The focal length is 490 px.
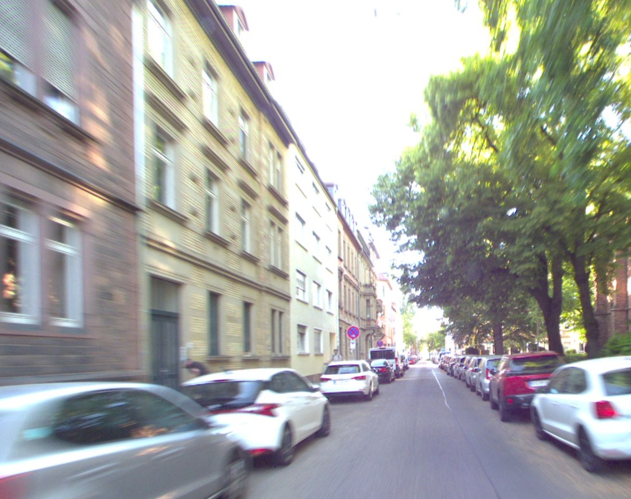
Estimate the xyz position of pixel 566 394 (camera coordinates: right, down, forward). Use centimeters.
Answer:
(364, 201, 633)

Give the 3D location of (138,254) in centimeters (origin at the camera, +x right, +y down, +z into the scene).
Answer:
(-368, 22, 1184)

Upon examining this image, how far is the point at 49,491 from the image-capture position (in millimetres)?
2942

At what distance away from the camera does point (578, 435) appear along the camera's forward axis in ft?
19.0

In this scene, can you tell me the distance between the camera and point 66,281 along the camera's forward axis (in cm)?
1020

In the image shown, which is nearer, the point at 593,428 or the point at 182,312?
the point at 593,428

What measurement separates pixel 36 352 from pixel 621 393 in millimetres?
8738

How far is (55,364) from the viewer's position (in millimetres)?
9039

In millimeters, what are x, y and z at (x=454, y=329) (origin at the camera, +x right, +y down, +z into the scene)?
(14871, 8157, 50072)

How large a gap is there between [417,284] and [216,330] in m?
16.0

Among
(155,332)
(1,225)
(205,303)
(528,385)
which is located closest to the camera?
(1,225)

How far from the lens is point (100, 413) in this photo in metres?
3.65

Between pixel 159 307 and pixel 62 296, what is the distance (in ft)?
12.5

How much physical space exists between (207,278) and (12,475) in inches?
501

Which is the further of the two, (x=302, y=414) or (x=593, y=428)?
(x=302, y=414)

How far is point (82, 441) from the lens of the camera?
3.44 meters

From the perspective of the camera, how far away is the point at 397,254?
102ft

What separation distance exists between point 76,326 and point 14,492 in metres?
7.65

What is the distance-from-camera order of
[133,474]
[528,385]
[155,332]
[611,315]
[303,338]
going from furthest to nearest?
[611,315], [303,338], [155,332], [528,385], [133,474]

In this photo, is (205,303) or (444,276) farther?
(444,276)

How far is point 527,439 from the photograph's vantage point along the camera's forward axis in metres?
7.86

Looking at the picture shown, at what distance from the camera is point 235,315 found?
17.3 meters

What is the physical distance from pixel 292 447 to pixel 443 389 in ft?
48.5
